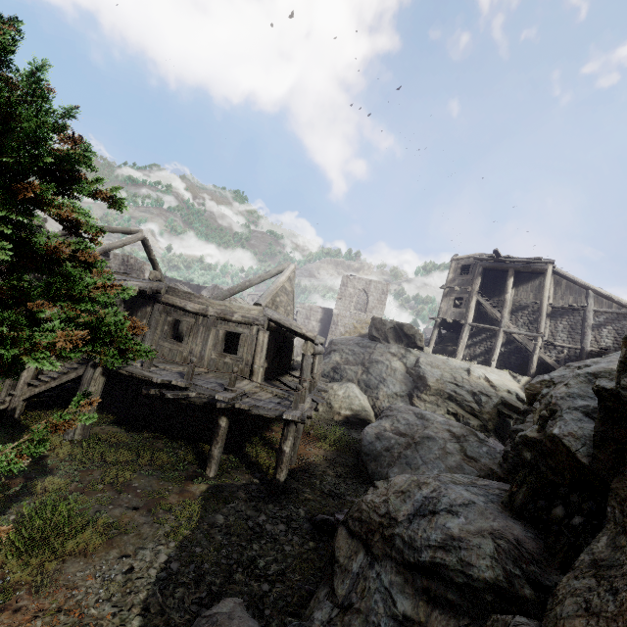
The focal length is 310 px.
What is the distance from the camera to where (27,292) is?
3080mm

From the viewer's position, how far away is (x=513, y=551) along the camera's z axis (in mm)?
3812

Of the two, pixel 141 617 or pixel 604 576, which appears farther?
pixel 141 617

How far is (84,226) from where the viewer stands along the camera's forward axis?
4.23m

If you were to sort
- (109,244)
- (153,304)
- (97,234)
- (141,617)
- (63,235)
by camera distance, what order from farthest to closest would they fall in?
(63,235) > (109,244) > (153,304) > (141,617) > (97,234)

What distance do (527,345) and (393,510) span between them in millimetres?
22072

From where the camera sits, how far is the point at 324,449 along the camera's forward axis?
1412 centimetres

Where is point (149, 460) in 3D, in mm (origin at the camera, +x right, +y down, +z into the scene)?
(-5271, 4736, 10070)

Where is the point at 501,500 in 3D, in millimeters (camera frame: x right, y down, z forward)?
(3097, 3081, 5176)

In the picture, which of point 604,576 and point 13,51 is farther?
point 13,51

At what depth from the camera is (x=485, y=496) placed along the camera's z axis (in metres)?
5.26

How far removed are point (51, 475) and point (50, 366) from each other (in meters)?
7.77

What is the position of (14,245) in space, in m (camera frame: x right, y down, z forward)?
(-3.45, -0.78, 3.61)

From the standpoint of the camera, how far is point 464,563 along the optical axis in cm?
386

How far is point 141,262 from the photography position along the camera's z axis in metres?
30.0

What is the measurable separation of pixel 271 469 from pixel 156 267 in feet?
50.2

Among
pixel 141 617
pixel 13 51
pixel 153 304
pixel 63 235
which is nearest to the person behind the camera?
pixel 13 51

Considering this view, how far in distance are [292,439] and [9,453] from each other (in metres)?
7.19

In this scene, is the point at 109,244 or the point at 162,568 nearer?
the point at 162,568

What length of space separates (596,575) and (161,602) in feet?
20.9

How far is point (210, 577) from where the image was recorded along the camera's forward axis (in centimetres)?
612

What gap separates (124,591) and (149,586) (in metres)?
0.39

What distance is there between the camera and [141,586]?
564cm
